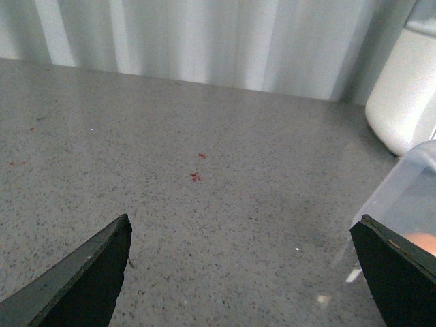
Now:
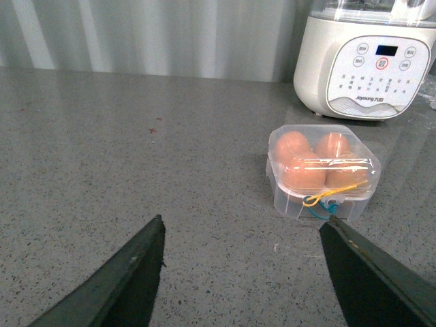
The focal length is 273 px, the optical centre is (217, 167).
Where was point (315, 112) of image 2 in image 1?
[396, 155]
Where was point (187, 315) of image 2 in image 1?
out of view
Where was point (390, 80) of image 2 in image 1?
out of view
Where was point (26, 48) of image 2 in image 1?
[45, 41]
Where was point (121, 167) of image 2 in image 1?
[159, 244]
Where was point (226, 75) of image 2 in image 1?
[275, 88]
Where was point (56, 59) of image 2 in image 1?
[78, 56]
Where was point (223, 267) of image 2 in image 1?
out of view
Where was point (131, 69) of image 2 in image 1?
[163, 73]
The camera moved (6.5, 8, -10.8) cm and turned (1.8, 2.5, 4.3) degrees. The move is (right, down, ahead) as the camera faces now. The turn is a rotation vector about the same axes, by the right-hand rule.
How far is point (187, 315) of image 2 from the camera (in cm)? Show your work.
Match in image 1: out of view, so can't triangulate
Estimated depth: about 18.9 cm
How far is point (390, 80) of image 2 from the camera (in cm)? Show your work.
Match in image 1: out of view, so can't triangulate
Estimated depth: about 44.3 cm
